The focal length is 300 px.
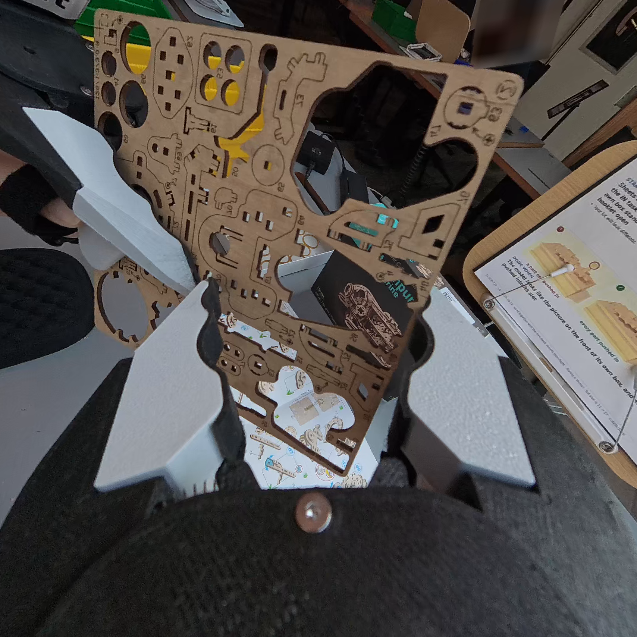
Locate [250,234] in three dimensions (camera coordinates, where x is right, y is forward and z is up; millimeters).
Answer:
(-29, 127, 37)

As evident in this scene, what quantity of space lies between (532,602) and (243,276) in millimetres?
126

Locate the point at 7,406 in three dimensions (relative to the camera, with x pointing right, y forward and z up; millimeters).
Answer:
(-274, 269, -75)

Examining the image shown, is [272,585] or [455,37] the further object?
[455,37]

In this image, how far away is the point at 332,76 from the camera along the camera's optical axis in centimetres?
9.4

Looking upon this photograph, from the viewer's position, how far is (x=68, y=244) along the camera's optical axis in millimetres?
359

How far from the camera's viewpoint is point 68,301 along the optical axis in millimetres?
311

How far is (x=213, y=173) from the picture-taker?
126mm

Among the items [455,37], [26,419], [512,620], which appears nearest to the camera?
[512,620]

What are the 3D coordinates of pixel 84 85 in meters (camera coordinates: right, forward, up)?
(-0.115, 0.141, 0.116)

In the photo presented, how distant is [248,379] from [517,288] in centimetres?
36.5

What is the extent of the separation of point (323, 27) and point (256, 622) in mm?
4831

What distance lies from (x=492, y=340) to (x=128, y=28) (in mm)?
627

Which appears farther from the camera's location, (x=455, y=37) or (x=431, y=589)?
(x=455, y=37)

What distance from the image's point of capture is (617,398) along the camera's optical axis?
0.335 m

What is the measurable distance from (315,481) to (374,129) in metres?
2.776

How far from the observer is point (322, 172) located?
2.091ft

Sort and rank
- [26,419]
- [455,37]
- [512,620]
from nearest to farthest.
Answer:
[512,620]
[26,419]
[455,37]

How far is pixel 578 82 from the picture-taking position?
3105 millimetres

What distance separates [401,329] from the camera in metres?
0.346

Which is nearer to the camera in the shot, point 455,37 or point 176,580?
point 176,580

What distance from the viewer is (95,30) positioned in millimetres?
129

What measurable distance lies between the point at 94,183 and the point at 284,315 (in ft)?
0.324
